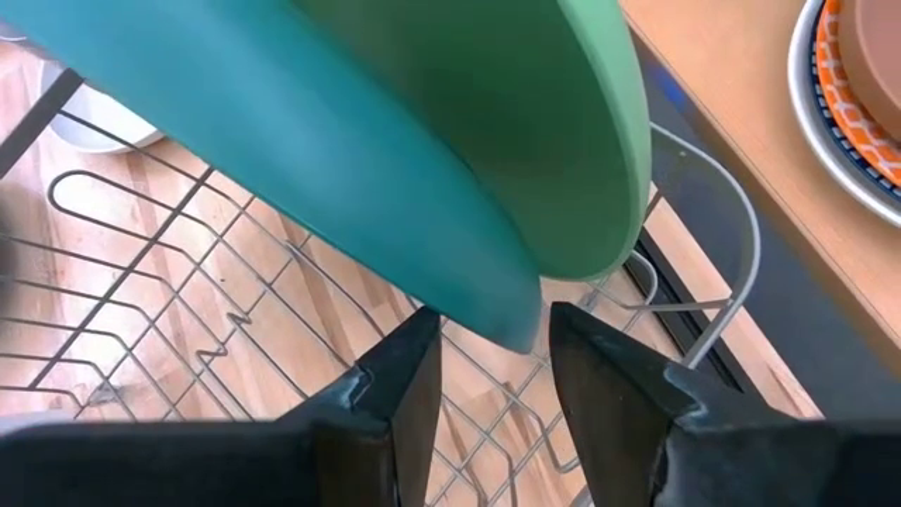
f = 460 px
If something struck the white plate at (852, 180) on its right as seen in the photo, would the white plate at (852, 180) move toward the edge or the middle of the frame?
the middle
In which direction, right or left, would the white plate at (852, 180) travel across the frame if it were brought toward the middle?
left
